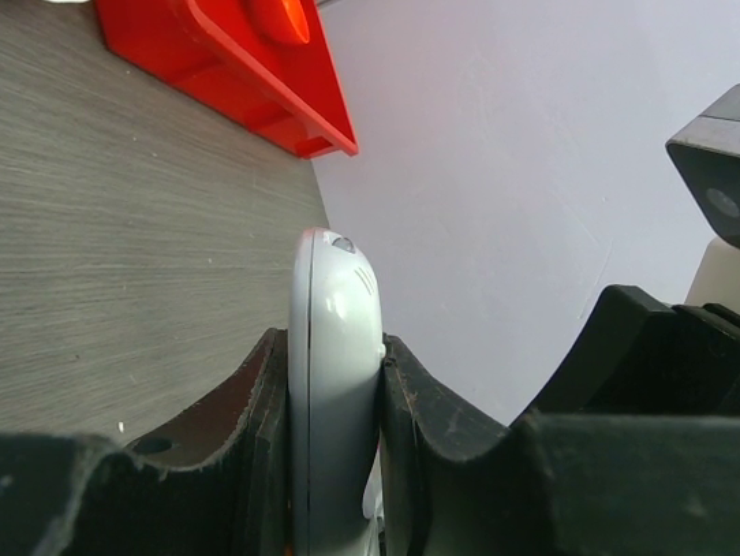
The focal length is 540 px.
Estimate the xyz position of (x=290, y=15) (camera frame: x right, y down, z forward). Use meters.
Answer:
(-0.102, -0.333, 0.676)

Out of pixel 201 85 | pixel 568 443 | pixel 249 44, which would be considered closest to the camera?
pixel 568 443

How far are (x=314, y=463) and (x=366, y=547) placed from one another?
2.4 cm

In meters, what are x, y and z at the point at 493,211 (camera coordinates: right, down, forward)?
(0.176, -0.096, 0.775)

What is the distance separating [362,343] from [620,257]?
0.716 meters

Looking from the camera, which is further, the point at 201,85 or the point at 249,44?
the point at 249,44

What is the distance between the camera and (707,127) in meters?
0.135

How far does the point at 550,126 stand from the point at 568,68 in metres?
0.083

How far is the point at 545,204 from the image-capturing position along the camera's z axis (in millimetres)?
759

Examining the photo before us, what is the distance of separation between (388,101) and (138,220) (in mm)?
551

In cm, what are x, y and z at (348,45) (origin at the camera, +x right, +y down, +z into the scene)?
(-3.3, -36.1, 83.1)

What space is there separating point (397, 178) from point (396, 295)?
0.576ft

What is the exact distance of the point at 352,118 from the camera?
0.826 metres

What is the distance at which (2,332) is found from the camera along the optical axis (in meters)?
0.228

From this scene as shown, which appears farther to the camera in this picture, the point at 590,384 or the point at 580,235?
the point at 580,235

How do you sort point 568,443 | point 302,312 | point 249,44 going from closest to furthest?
1. point 568,443
2. point 302,312
3. point 249,44

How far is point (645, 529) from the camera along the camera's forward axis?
31mm

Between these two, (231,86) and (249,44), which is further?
(249,44)

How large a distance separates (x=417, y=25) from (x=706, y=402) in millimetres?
784

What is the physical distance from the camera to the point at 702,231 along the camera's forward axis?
71.5cm

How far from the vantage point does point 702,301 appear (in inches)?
6.52

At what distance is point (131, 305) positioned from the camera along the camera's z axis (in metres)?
0.317

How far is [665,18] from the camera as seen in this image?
0.730 meters
